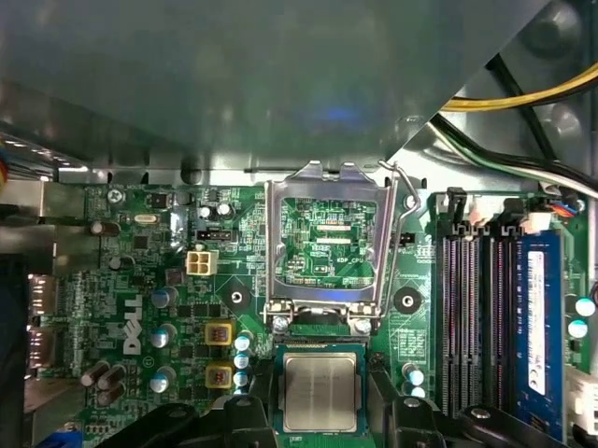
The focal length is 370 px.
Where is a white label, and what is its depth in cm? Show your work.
Location: (536, 333)
Edge pixels: (536, 251), (536, 391)
Apparent size = 391 - 251 = 140 px
True size ~ 5.3 cm
Distance from the camera = focal length * true size / apparent size = 370 * 5.3 / 140 = 14.0 cm
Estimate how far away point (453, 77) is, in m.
0.073
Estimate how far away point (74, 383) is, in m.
0.157
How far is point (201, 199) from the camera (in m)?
0.166
